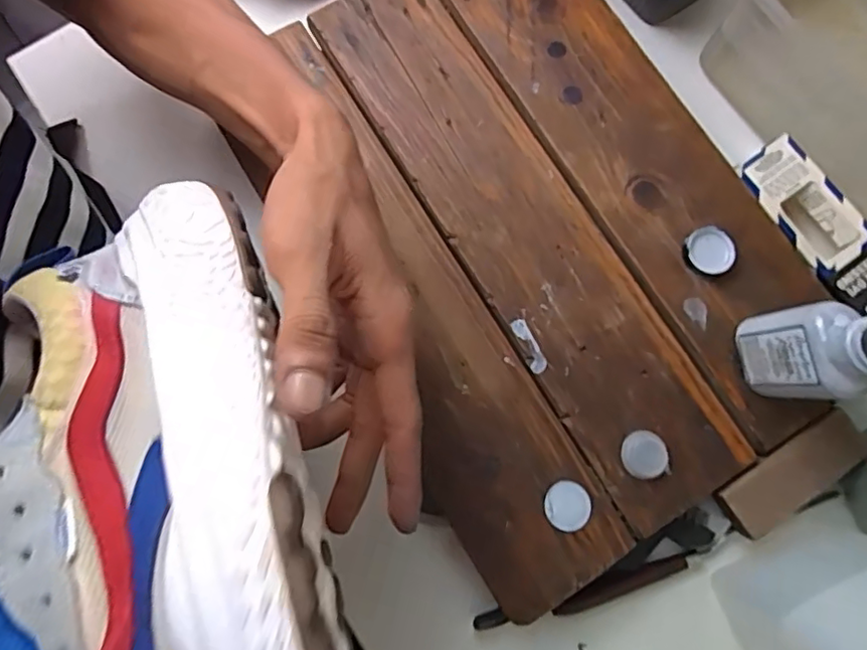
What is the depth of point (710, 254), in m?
0.378
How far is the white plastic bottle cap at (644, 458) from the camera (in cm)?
36.2
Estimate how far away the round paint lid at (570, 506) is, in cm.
35.5
